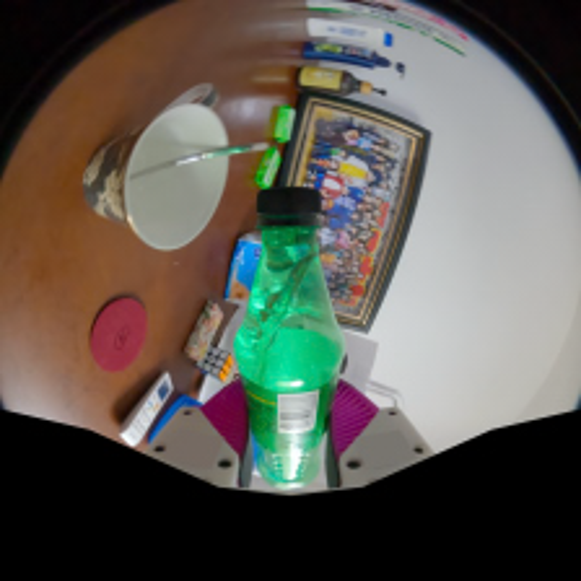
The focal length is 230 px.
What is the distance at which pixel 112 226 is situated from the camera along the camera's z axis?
15.0 centimetres

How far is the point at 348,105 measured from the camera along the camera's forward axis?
39.5 cm

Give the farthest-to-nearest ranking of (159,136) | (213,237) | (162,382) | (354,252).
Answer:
(354,252) → (213,237) → (162,382) → (159,136)

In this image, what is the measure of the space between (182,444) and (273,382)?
50mm

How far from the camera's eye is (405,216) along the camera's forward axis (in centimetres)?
50.3

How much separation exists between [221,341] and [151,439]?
0.282 m

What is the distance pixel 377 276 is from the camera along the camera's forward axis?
595 mm

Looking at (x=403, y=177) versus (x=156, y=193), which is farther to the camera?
(x=403, y=177)

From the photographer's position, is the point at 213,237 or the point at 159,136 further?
the point at 213,237

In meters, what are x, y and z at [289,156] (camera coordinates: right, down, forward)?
(-0.004, -0.317, 0.476)

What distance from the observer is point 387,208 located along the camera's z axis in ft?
1.711

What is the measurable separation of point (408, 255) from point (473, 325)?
14.68 inches

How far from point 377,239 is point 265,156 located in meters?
0.350

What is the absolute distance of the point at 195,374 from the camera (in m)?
0.418

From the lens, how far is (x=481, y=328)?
1.902 ft

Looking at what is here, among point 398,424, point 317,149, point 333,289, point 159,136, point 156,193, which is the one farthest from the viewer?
point 333,289

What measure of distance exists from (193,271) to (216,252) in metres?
0.067

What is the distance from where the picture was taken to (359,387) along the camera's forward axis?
463mm

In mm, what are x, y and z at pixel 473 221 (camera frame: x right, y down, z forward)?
(541, -202, 481)

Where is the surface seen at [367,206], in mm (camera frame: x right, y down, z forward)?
(191, -210, 522)

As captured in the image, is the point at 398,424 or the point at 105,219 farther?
the point at 105,219

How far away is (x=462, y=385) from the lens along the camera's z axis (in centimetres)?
67.4

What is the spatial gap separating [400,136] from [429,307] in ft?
1.675
